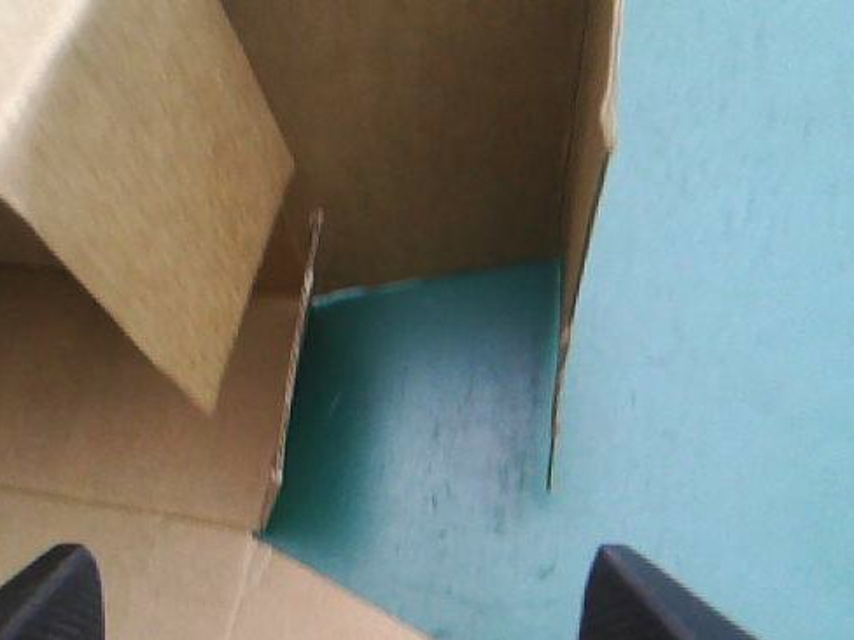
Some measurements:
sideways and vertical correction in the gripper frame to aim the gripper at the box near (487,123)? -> Right 4.9cm; up 5.2cm
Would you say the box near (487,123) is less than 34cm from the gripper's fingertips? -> Yes
